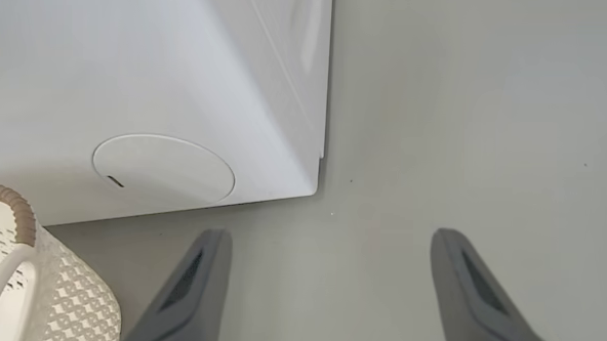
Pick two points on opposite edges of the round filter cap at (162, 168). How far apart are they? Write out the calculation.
Real size: about 10.3 cm
Edge pixels: (94, 152), (232, 186)
Size in pixels = sqrt((232 - 94)^2 + (186 - 152)^2) = 142 px
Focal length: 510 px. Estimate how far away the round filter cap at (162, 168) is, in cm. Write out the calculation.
Distance from the camera = focal length * real size / size in pixels = 510 * 10.3 / 142 = 37.0 cm
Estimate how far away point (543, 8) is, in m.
0.454
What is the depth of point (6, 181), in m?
0.401
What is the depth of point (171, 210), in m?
0.437
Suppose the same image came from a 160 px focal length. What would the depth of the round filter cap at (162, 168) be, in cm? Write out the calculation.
Distance from the camera = focal length * real size / size in pixels = 160 * 10.3 / 142 = 11.6 cm
